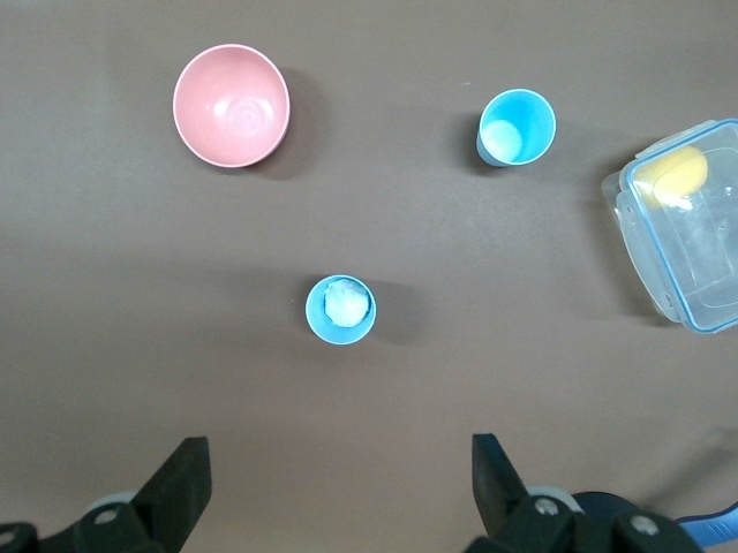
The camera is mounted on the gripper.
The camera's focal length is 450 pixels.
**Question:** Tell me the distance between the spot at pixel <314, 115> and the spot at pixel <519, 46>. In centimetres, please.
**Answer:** about 25.8cm

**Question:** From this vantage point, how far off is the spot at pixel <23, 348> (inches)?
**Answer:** about 23.9in

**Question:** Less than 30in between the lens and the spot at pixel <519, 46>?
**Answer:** yes

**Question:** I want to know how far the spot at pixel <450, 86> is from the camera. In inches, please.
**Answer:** about 21.1in

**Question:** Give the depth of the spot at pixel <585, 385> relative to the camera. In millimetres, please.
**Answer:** about 561mm

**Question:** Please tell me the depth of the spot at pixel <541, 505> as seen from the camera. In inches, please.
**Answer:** about 4.1in

